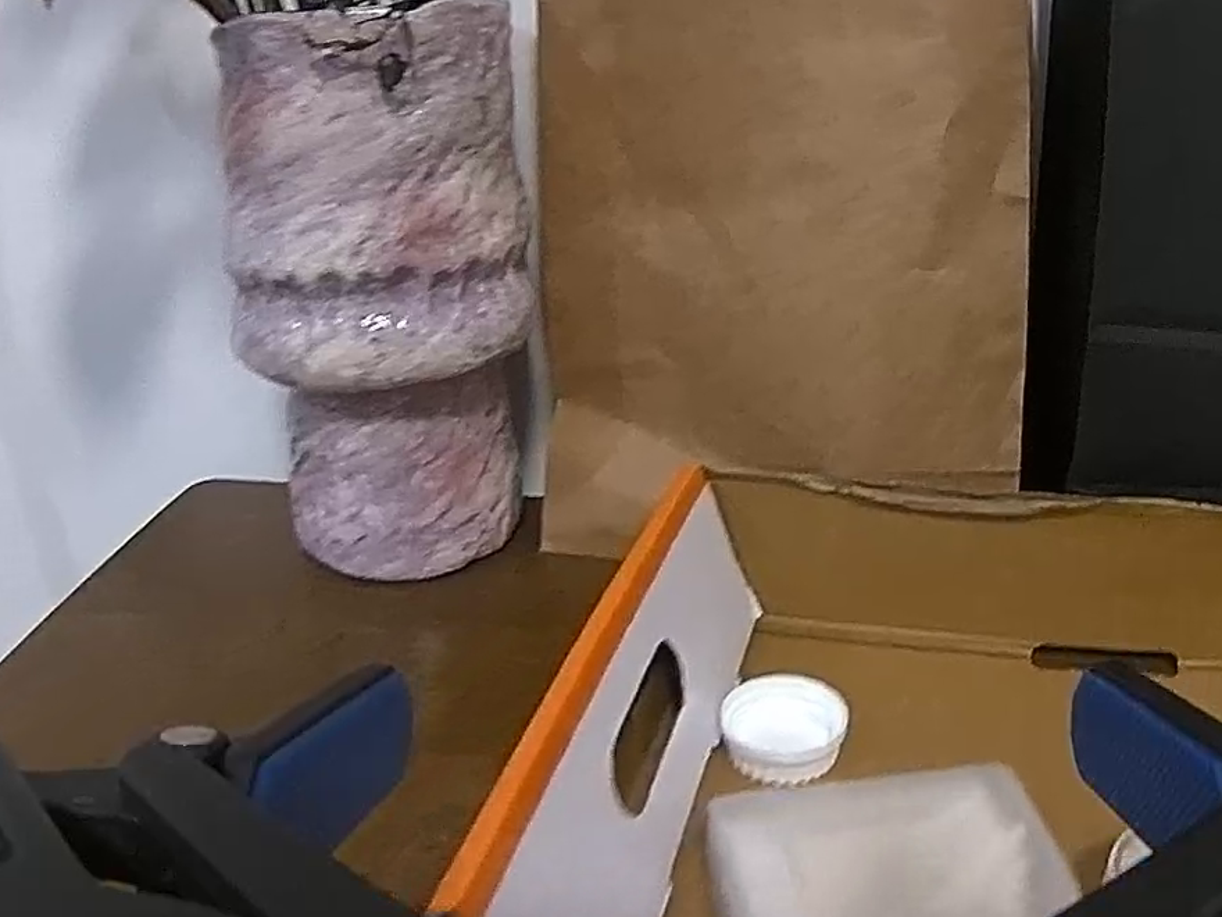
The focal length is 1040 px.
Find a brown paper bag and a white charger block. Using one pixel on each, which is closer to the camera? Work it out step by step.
Brown paper bag: pixel (785, 138), depth: about 40.1 cm
White charger block: pixel (939, 864), depth: about 23.5 cm
Depths: 23.5 < 40.1
Closer: white charger block
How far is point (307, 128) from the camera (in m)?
0.345
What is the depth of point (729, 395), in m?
0.432
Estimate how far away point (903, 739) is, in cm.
34.2
